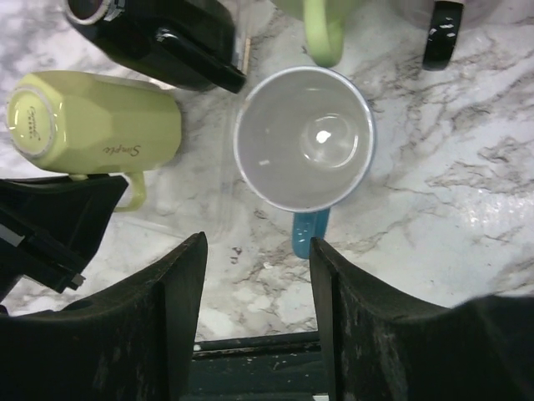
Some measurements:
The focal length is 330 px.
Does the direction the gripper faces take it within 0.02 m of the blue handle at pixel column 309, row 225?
No
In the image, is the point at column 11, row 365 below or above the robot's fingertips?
The point at column 11, row 365 appears below the robot's fingertips in the image.
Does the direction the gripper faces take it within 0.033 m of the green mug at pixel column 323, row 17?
No
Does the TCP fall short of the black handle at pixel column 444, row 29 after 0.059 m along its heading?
Yes
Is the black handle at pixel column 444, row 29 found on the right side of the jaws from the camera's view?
Yes
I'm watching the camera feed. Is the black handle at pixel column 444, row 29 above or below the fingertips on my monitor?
In the photo, the black handle at pixel column 444, row 29 is above the fingertips.
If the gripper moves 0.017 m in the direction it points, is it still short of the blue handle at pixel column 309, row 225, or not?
Yes
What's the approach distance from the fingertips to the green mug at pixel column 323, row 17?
Along the tool axis, the green mug at pixel column 323, row 17 sits beyond the tool tip by 0.117 m.
